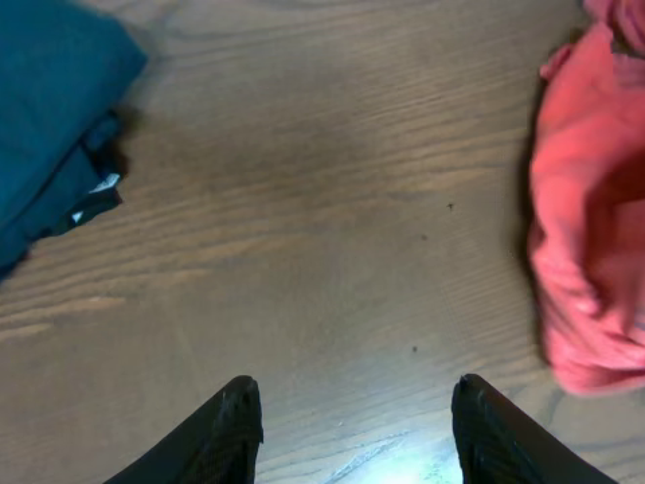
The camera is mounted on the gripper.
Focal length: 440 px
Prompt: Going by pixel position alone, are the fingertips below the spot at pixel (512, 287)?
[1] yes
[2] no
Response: 1

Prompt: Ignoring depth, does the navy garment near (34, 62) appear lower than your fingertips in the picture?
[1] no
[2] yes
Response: 1

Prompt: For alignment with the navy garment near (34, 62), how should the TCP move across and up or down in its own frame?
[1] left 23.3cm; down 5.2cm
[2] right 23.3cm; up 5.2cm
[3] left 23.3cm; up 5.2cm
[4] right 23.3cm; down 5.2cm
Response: 3

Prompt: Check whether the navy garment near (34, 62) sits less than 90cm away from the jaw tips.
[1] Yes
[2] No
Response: 1

